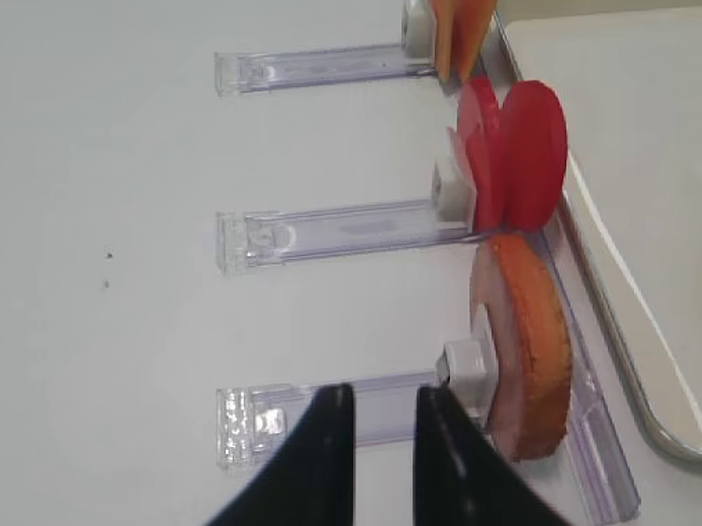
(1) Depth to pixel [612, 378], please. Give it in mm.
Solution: It's 337 mm away.
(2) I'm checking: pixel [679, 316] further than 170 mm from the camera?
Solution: yes
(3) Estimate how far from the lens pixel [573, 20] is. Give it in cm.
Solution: Estimated at 49.5 cm.
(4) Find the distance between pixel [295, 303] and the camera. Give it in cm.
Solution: About 38.3 cm from the camera.
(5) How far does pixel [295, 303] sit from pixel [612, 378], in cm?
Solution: Approximately 17.2 cm.
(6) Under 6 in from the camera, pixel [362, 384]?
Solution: no
